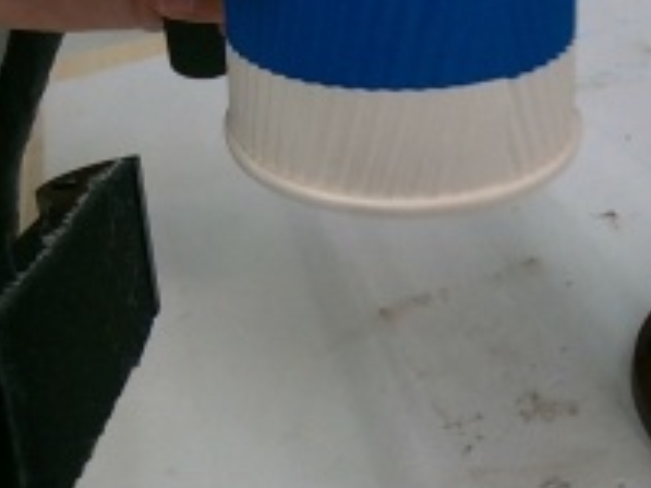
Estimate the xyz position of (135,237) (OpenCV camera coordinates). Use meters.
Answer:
(-0.027, -0.001, 0.103)

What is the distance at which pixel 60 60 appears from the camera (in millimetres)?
548

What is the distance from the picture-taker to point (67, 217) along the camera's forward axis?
8.6cm

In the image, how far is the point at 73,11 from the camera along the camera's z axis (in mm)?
242

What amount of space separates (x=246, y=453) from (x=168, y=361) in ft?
0.194

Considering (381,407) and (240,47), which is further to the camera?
(381,407)

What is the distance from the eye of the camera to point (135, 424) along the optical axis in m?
0.271

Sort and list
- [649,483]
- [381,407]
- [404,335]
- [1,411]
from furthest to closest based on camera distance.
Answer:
[404,335], [381,407], [649,483], [1,411]

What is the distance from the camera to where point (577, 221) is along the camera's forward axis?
0.324 metres

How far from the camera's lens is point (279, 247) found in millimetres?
339

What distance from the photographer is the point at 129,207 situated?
10.1 cm

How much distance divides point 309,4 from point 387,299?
19.7cm

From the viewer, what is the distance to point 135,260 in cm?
10.3

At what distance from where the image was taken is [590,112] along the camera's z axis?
39.2 cm

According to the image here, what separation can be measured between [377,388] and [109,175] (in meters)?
0.187

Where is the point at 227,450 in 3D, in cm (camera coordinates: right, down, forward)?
(-3.5, 7.3, 25.6)

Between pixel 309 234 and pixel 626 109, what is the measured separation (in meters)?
0.197

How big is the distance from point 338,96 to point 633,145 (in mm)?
289

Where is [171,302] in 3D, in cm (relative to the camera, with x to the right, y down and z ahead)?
(-6.8, 2.6, 32.0)

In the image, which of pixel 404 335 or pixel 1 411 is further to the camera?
pixel 404 335

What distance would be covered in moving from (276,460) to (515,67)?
17.4cm

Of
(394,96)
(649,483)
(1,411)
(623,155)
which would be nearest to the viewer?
(1,411)

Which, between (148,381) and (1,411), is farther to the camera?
(148,381)
